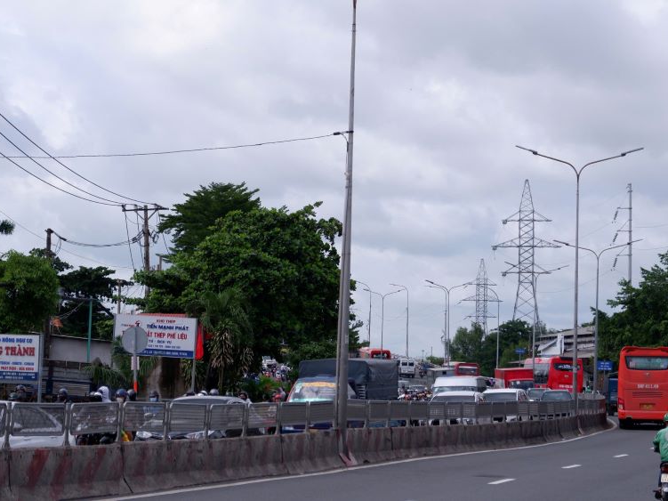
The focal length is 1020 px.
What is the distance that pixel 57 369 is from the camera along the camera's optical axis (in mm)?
47879

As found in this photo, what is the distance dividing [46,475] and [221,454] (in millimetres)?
4218

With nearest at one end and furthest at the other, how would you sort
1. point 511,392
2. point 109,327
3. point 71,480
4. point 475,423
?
point 71,480 < point 475,423 < point 511,392 < point 109,327

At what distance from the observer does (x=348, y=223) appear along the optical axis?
2101cm

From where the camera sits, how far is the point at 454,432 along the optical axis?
87.6 feet

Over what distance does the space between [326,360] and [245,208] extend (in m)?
33.0

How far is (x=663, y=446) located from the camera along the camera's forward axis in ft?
44.2

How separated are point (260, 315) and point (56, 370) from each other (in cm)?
1004

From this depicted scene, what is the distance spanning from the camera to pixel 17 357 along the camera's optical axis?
28.5 meters

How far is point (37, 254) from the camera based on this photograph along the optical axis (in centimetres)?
5921

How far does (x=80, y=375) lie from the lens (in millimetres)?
47937

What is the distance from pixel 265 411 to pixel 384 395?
70.8ft

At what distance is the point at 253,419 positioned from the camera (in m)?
17.9

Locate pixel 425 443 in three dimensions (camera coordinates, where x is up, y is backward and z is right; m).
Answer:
(-4.69, -24.89, 2.22)

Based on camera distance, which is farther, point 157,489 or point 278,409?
point 278,409

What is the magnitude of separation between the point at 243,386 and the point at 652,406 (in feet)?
55.7

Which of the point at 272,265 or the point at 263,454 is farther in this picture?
the point at 272,265

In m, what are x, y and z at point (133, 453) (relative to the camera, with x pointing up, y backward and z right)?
(-2.84, -14.24, -2.80)

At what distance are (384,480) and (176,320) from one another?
1833cm

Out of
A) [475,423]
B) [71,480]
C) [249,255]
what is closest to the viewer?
[71,480]

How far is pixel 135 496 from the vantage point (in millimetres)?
13696

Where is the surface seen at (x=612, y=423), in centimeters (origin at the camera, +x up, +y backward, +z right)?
(-832, -4966, 1342)

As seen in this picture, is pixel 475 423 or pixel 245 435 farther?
pixel 475 423
